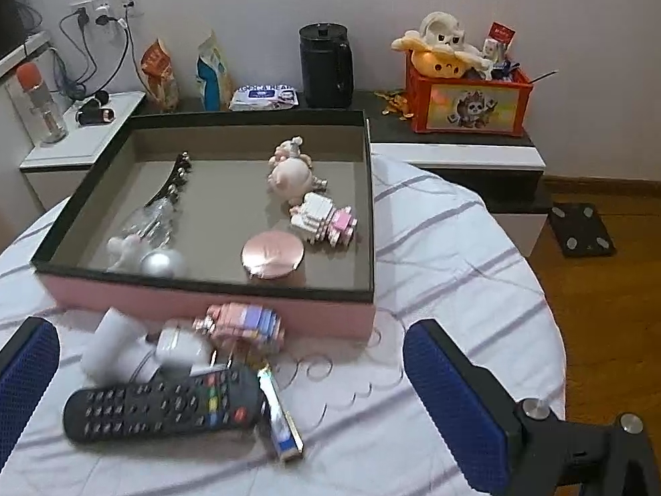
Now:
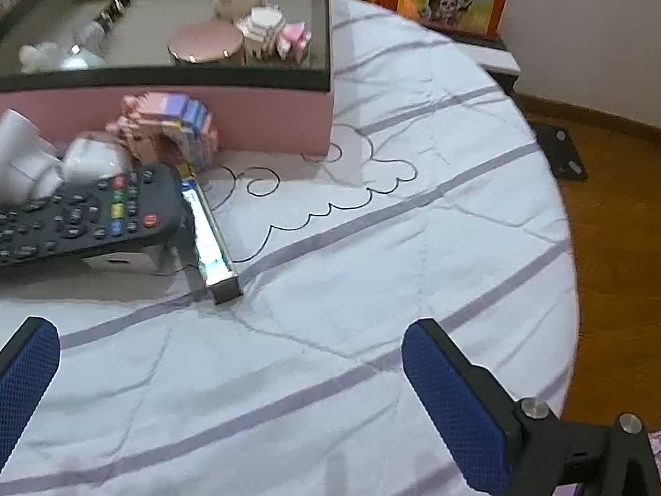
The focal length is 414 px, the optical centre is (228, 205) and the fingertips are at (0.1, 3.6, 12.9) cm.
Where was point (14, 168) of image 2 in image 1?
[119, 358]
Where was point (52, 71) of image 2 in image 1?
[143, 274]
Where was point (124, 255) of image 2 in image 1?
[216, 433]
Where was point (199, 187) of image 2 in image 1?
[271, 374]
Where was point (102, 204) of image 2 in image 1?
[200, 397]
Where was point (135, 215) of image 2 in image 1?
[227, 409]
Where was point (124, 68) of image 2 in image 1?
[209, 282]
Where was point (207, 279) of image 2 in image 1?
[278, 447]
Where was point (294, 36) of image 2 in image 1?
[343, 225]
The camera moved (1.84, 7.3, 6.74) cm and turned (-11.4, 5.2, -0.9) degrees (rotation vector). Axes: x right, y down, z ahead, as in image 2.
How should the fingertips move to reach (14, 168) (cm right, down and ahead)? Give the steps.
Same point in image 1: (119, 358)
Lens distortion: too large to triangulate
Depth by eye ≈ 21.4 cm
Right of the camera ≈ -12.3 cm
Down from the camera ≈ -2.2 cm
From the fingertips = (right, down, depth) - fingertips = (-12.3, -2.2, 21.4) - (0.1, 3.6, 12.9) = (-12.4, -5.8, 8.5) cm
Would closing now pinch that exact spot? no
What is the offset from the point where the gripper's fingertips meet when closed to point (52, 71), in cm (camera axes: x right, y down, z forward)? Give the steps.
Same point in image 1: (143, 274)
Lens distortion: too large to triangulate
Depth by eye ≈ 22.7 cm
Right of the camera ≈ -10.7 cm
Down from the camera ≈ -8.2 cm
From the fingertips = (right, down, depth) - fingertips = (-10.7, -8.2, 22.7) - (0.1, 3.6, 12.9) = (-10.8, -11.8, 9.8) cm
Would closing now pinch that exact spot? no
